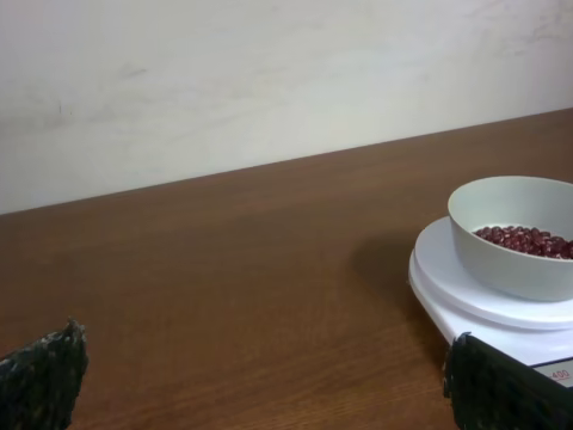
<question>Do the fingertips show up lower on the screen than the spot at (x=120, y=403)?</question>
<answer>no</answer>
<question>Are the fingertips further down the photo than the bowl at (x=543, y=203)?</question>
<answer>yes</answer>
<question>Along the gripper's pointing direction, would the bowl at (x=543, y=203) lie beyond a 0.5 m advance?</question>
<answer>no</answer>
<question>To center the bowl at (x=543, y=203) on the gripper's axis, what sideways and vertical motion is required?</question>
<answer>right: 0.230 m, then down: 0.062 m</answer>
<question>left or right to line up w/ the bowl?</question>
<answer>right</answer>
